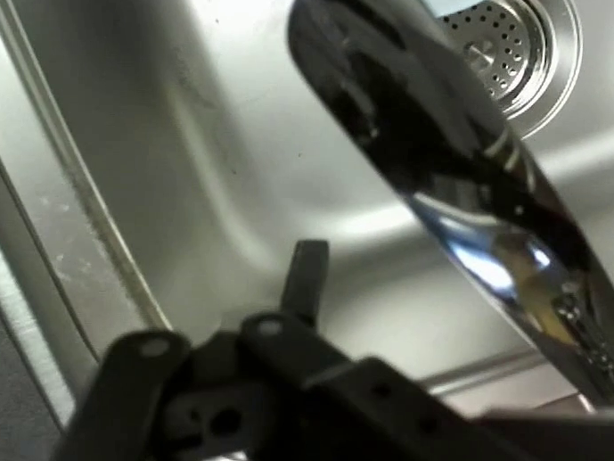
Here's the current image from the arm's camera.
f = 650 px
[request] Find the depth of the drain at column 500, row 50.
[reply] Around 40.5 centimetres.
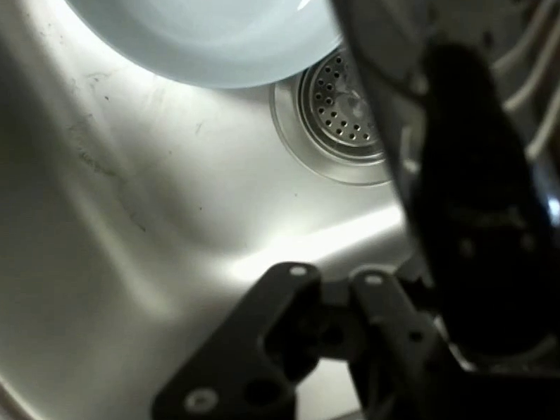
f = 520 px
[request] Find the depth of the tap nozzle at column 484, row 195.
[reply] Around 10.8 centimetres.
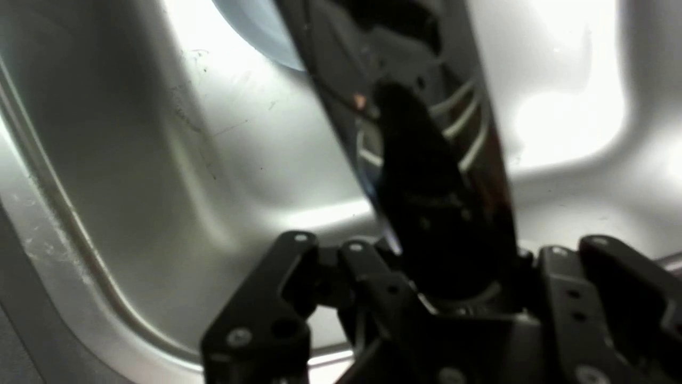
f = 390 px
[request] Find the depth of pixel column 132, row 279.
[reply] Around 24.6 centimetres.
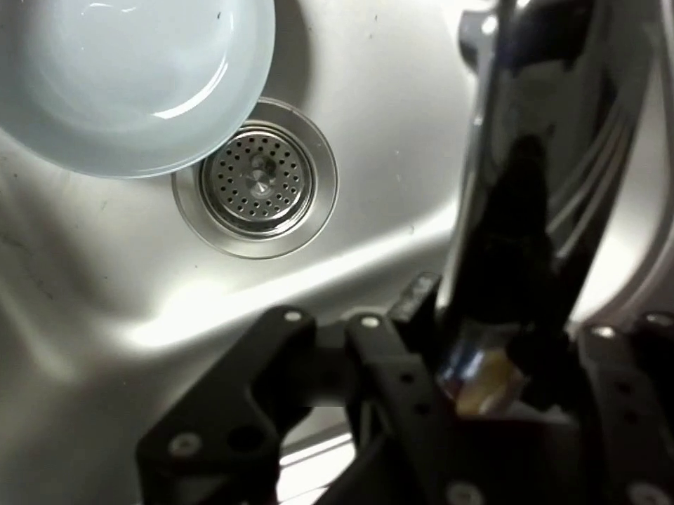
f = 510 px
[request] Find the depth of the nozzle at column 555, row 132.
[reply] Around 9.5 centimetres.
